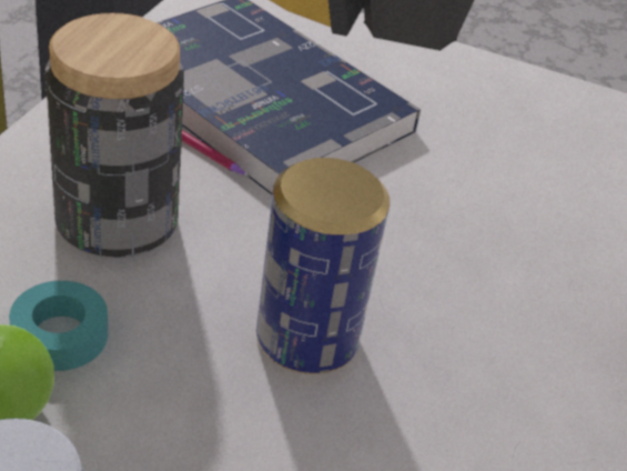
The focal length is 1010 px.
- the jar seen at (114,133) distance from viewpoint (centimetres): 60.3
- the book seen at (277,92) depth estimate (centimetres): 80.9
- straight-line distance the can seen at (320,263) to the book seen at (277,92) (centimetres): 28.8
